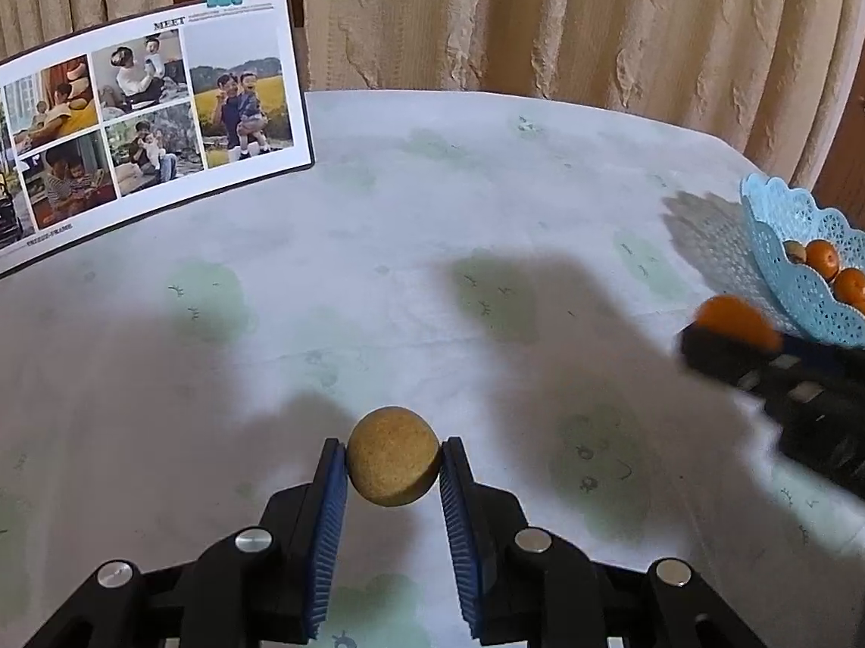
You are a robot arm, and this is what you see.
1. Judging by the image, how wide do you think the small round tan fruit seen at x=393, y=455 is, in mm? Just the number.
23
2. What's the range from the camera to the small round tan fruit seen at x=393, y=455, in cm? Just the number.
11.1
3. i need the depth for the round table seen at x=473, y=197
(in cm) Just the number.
31.3
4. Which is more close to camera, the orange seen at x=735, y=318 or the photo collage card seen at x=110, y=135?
orange
